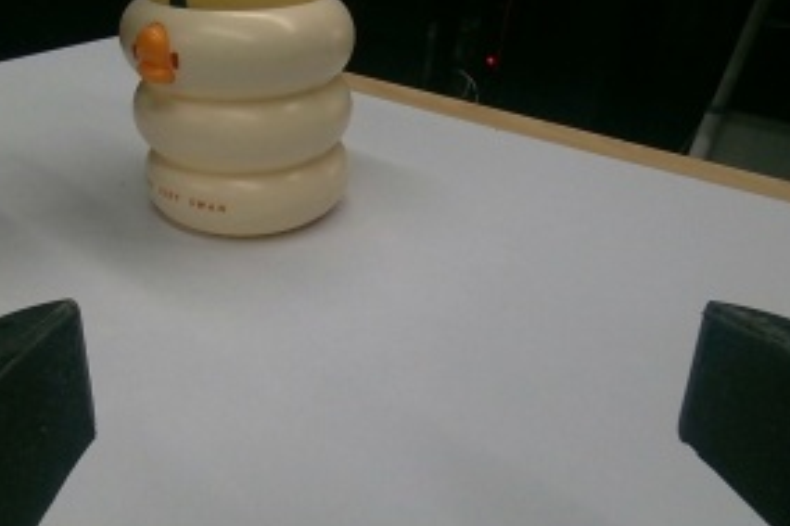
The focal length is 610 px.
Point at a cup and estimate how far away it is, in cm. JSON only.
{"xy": [235, 57], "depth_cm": 23.2}
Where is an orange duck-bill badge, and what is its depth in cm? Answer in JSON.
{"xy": [154, 51], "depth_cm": 23.4}
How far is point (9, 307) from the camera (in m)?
0.242
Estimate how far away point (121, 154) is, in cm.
36.7
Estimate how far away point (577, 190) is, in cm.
34.0
